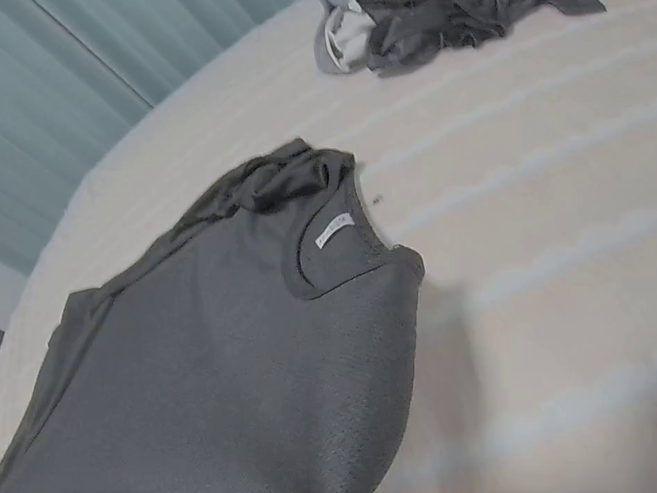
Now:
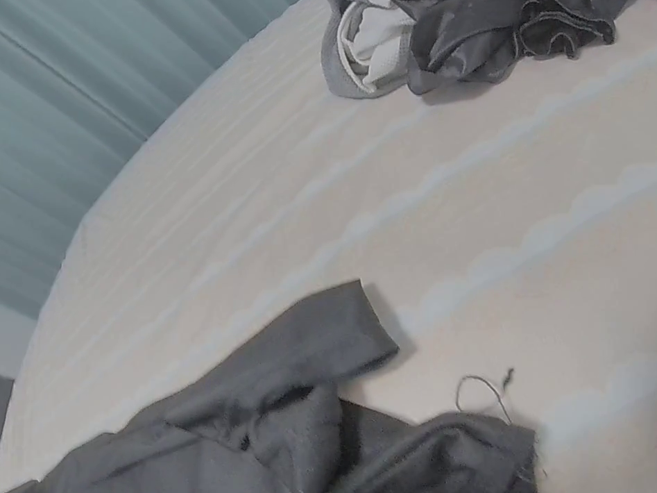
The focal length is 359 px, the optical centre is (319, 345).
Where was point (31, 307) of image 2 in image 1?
[23, 262]
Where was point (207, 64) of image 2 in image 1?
[213, 40]
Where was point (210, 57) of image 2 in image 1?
[216, 35]
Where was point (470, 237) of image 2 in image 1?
[385, 146]
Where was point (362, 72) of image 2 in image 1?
[339, 56]
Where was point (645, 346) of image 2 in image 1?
[468, 182]
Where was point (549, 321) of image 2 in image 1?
[419, 177]
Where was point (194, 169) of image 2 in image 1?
[205, 124]
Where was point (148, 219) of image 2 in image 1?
[162, 163]
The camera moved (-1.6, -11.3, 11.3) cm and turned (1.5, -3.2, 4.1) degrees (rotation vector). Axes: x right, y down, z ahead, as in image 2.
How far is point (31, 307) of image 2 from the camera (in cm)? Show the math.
In image 1: (23, 262)
Lens distortion: too large to triangulate
Depth ≈ 203.8 cm
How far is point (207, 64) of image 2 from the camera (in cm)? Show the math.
In image 1: (213, 40)
Lens distortion: too large to triangulate
Depth ≈ 111.1 cm
